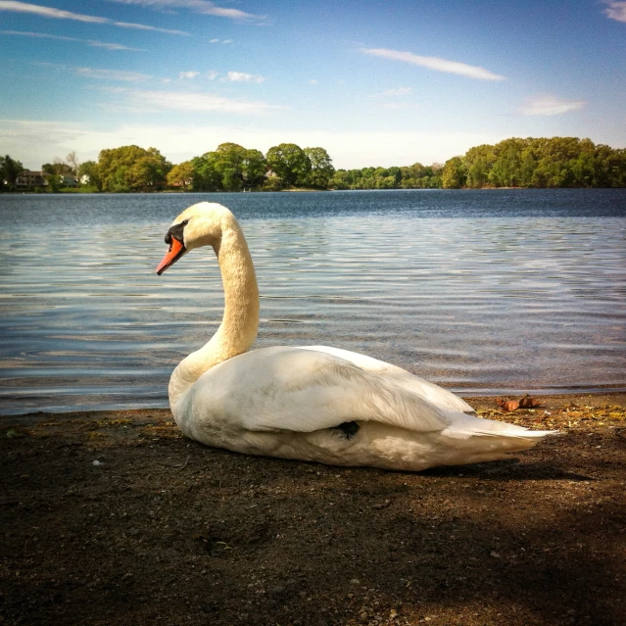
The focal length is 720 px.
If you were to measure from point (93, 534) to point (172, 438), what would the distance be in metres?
1.71

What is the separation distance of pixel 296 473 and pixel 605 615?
2123 mm

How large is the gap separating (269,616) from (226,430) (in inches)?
76.8

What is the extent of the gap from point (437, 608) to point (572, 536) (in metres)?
1.04

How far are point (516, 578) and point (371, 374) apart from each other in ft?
5.15

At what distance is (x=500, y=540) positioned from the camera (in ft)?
11.9

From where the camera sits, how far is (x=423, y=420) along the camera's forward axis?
413cm

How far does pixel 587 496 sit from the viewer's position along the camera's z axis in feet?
13.7

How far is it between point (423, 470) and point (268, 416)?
3.47 feet

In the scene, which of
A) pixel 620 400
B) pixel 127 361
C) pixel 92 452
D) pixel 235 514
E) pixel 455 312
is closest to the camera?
pixel 235 514

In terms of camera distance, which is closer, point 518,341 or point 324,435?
point 324,435

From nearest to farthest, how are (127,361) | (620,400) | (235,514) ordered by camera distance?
(235,514) → (620,400) → (127,361)

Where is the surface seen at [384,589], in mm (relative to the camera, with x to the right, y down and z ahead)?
(312, 1205, 3148)

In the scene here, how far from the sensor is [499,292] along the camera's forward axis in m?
14.7

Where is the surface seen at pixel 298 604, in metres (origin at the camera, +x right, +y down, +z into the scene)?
(-0.06, 1.22, 3.03)

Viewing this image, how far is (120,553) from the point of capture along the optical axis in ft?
11.5

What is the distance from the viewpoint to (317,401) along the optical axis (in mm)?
4293

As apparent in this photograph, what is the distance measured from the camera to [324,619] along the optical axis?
292 cm

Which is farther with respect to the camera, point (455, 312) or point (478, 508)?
point (455, 312)

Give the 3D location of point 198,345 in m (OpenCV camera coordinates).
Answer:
(-1.52, 0.43, 9.59)

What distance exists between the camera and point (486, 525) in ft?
12.5

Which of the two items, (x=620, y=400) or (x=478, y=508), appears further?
(x=620, y=400)

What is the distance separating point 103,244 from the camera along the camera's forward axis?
29.8 meters
